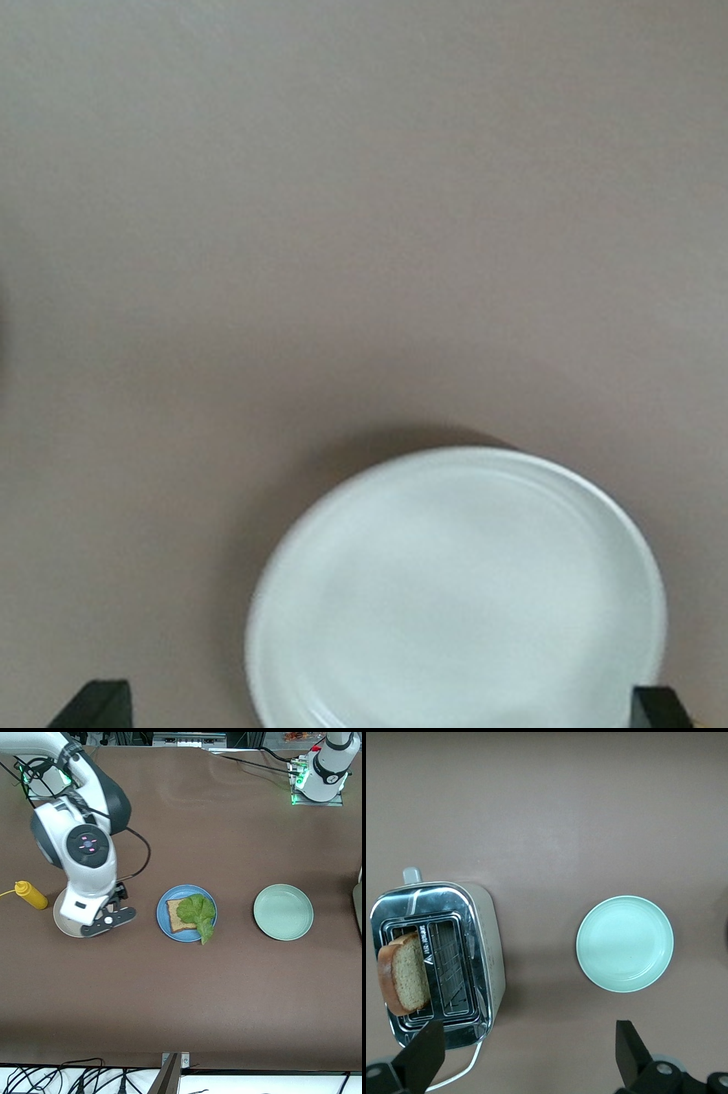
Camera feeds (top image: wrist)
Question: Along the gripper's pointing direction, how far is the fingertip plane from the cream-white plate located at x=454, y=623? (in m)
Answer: 0.249

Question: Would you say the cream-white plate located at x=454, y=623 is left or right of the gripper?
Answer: right

